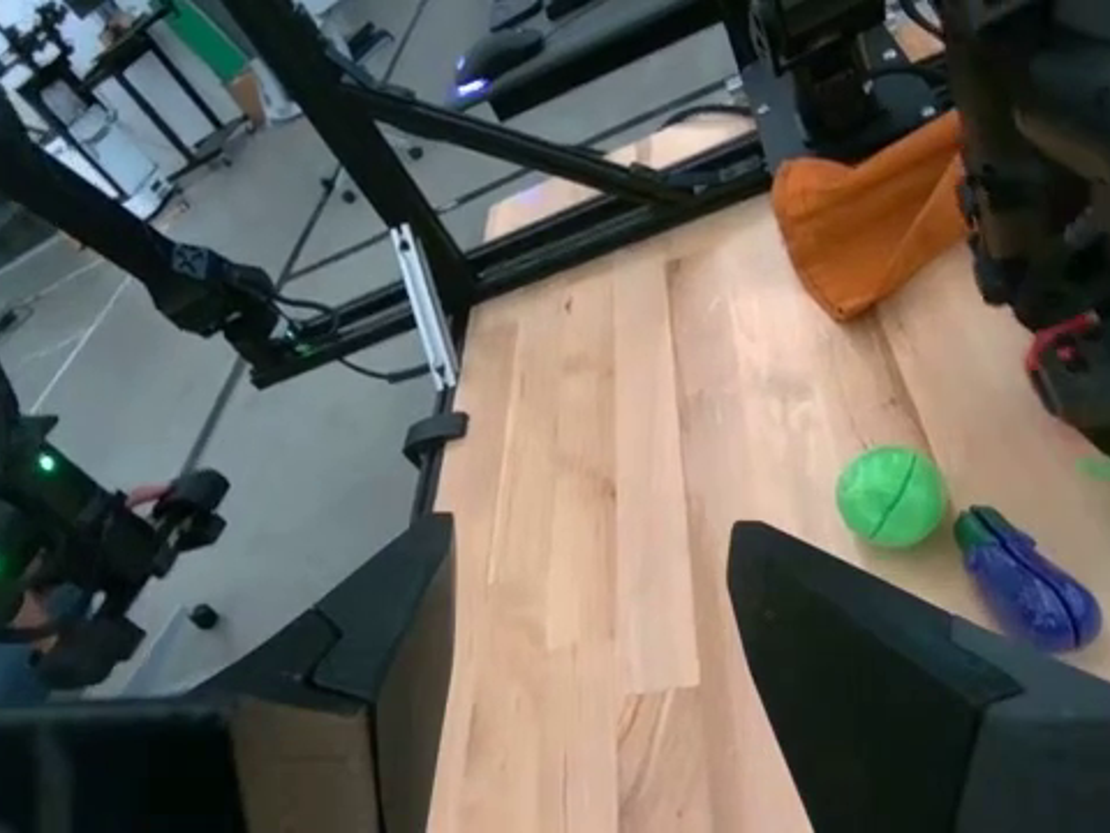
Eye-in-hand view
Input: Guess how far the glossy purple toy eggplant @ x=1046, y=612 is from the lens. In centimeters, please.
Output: Around 30.3 cm
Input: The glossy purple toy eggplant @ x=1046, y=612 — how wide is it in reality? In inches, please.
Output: Around 1.2 in
